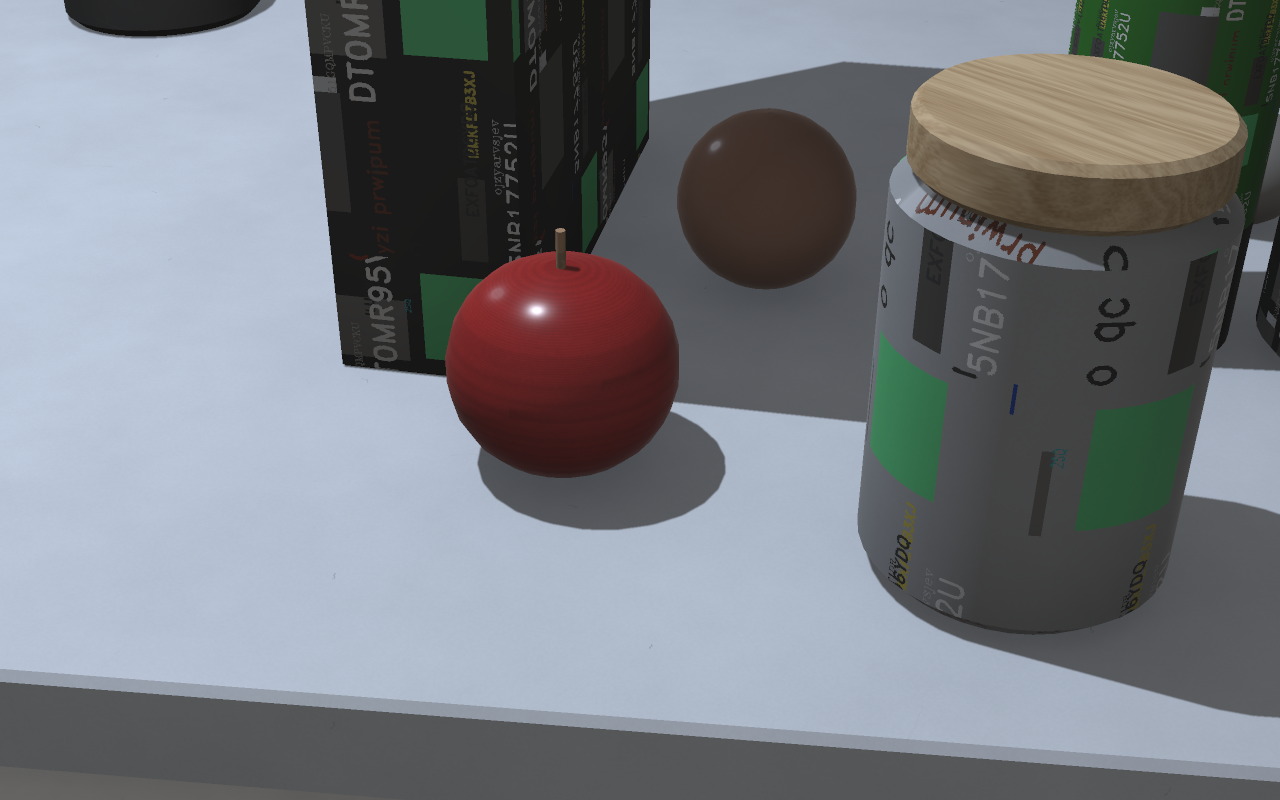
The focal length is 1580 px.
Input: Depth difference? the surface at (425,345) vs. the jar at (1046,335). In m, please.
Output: 0.140 m
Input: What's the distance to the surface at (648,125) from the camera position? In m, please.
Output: 0.613 m
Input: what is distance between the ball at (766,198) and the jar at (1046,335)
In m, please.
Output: 0.169 m
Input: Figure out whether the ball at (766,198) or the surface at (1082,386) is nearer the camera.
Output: The surface at (1082,386)
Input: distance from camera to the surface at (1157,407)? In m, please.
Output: 0.328 m
